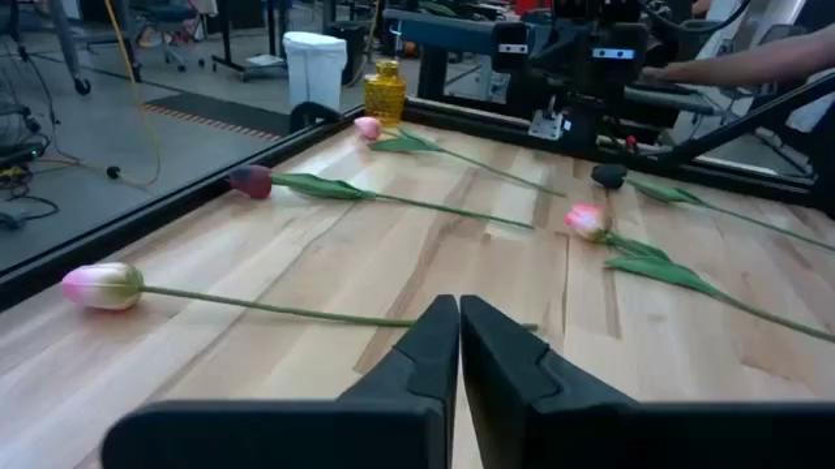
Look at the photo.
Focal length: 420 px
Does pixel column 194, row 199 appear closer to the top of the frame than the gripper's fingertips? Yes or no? Yes
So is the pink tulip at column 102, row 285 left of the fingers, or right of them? Left
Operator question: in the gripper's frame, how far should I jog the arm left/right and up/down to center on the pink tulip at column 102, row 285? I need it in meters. Left by 0.218 meters and down by 0.066 meters
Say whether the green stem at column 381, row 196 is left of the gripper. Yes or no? Yes
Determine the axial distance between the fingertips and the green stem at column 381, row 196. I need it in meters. Around 0.372 meters
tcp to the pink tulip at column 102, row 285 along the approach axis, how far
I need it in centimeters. Around 14.7 centimeters
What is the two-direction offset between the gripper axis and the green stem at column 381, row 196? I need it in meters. Left by 0.057 meters and down by 0.063 meters
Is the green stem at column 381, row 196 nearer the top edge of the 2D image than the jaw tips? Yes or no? Yes
